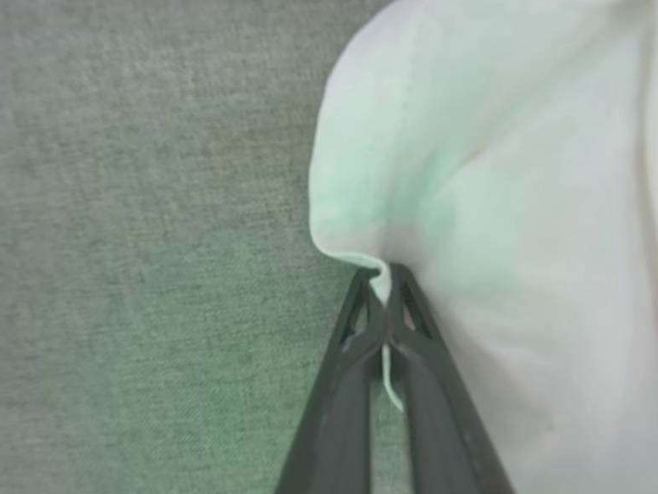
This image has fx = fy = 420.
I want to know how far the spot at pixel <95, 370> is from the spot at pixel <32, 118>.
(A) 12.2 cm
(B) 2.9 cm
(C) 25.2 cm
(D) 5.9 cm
(D) 5.9 cm
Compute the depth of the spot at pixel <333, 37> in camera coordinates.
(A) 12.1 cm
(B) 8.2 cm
(B) 8.2 cm
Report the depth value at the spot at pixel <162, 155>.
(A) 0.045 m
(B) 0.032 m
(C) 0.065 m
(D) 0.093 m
(D) 0.093 m
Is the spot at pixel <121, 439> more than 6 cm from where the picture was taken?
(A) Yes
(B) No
(A) Yes
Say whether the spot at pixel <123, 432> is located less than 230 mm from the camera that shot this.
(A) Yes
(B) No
(A) Yes
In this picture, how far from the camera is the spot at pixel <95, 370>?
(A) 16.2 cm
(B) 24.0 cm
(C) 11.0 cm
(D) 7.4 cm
(C) 11.0 cm
